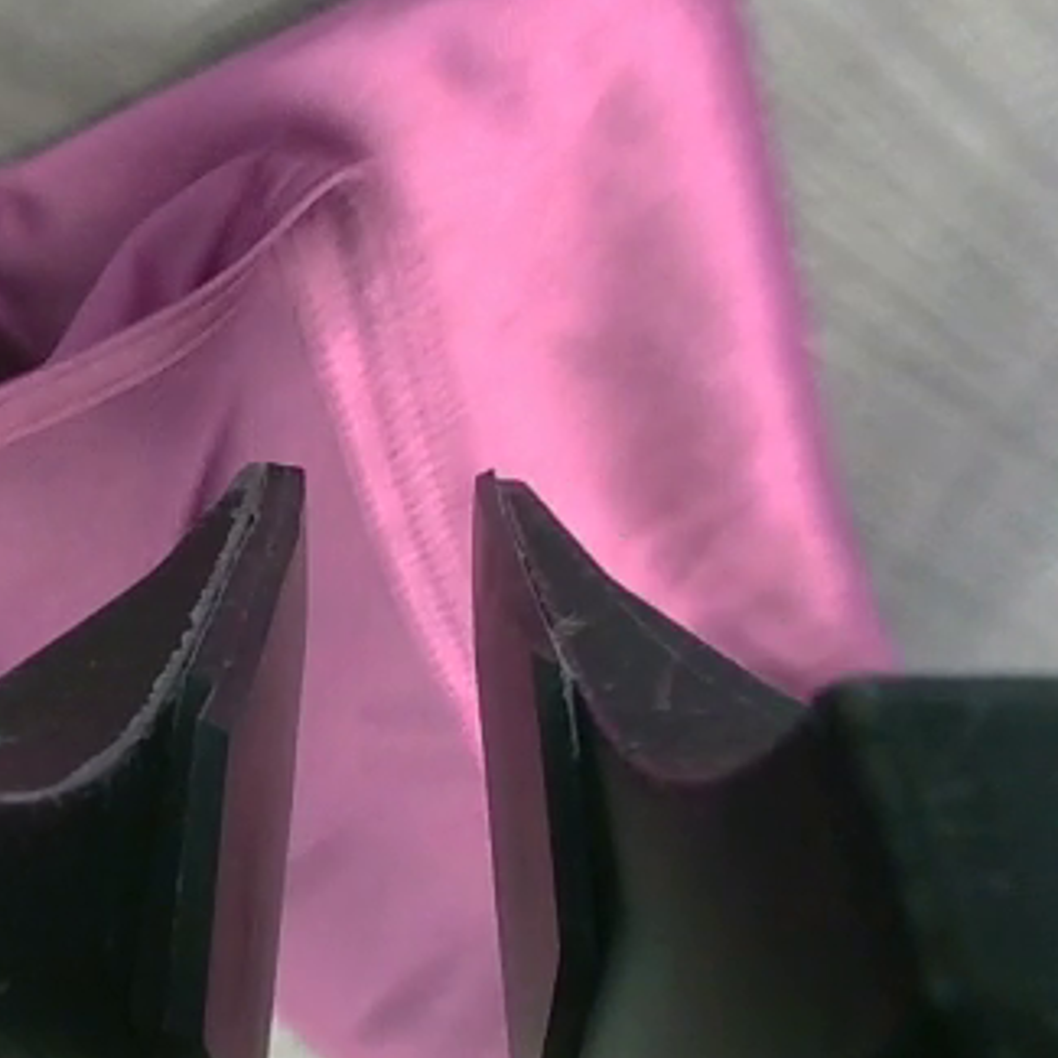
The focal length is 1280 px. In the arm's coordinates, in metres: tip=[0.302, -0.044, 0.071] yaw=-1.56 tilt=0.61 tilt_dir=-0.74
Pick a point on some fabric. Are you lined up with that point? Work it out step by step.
Fabric: at (457, 232)
Spot straight below the gripper: (245, 332)
Error right in the picture: about 0.036 m
Error up in the picture: about 0.009 m
Picture right, in the arm's axes = (cos(yaw), sin(yaw)) = (cos(-1.56), sin(-1.56)) = (0.011, -1.000)
Picture up, in the arm's axes = (-sin(yaw), cos(yaw)) = (1.000, 0.011)
Move = error right * picture right + error up * picture up = 0.036 * (0.011, -1.000) + 0.009 * (1.000, 0.011) = (0.009, -0.036) m
New position = tip + move = (0.302, -0.044) + (0.009, -0.036) = (0.311, -0.080) m
Distance to move = sqrt(0.009^2 + (-0.036)^2) = 0.037 m
Lined up (within 0.02 m)? 0.037 >= 0.02, so no
